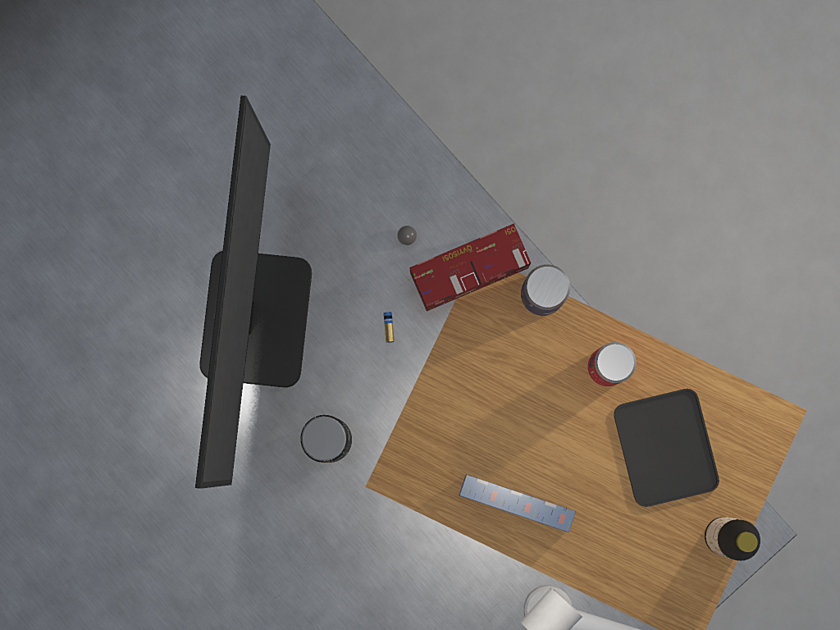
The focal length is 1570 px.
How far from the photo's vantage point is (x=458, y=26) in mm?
3452

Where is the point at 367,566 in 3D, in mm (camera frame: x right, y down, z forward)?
(-86, 416, 2608)

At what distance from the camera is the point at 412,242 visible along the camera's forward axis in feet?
8.644

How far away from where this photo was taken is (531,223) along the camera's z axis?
3411 millimetres

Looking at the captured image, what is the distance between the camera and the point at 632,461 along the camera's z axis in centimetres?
261.6

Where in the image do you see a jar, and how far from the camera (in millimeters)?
(326, 439), 2476 millimeters

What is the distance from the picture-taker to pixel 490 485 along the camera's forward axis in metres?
2.574

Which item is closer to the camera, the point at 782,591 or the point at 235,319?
the point at 235,319

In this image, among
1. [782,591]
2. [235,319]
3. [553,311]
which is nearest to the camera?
[235,319]

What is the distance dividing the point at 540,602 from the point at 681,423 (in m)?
0.533

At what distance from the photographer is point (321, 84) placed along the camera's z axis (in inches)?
105.64

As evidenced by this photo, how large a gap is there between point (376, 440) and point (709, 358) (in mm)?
1033

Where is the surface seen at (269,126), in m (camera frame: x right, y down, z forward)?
(-0.256, -0.320, 2.677)

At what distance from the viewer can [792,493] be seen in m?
3.353

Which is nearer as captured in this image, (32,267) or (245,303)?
(245,303)

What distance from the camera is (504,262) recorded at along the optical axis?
8.452 ft

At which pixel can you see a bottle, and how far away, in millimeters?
(732, 538), 2441 millimeters

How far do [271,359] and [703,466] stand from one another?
74.1 cm

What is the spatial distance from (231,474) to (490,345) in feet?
1.591
